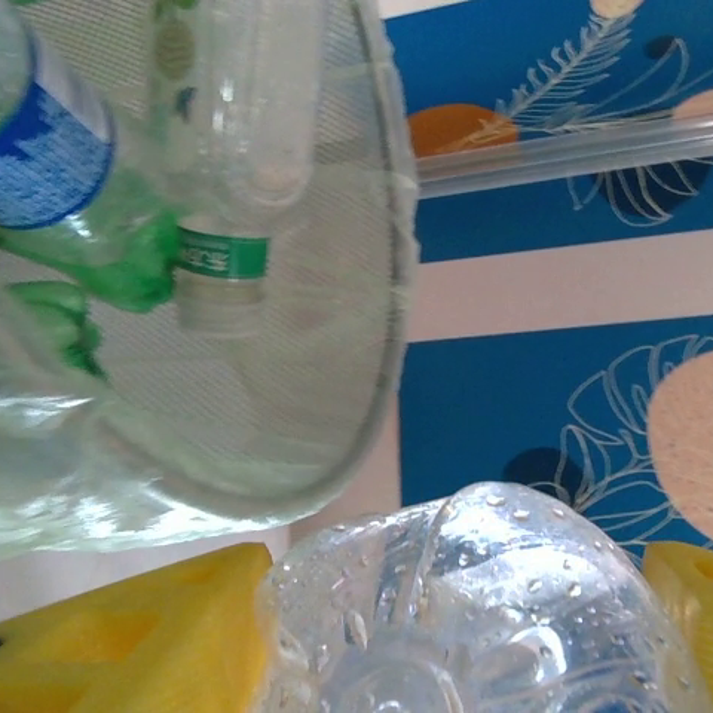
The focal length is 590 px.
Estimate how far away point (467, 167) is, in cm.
80.5
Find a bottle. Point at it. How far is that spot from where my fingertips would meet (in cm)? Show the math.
Where the fingertips would meet: at (454, 573), depth: about 9.4 cm
Bottle: at (238, 63), depth: about 22.3 cm
Forward = object depth - fingertip depth = 22.3 - 9.4 = 12.9 cm
Right of the fingertips: about -8.1 cm
Down from the fingertips: about -14.7 cm
Total distance = sqrt(forward^2 + right^2 + down^2) = sqrt(12.9^2 + (-8.1)^2 + (-14.7)^2) = 21.2 cm
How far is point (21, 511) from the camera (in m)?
0.09
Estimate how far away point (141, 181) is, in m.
0.22
